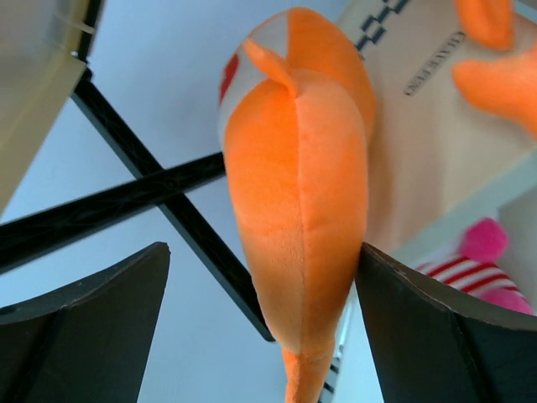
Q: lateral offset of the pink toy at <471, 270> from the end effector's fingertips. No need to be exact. 18 centimeters to the right
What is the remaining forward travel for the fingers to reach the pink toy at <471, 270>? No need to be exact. approximately 5 centimeters
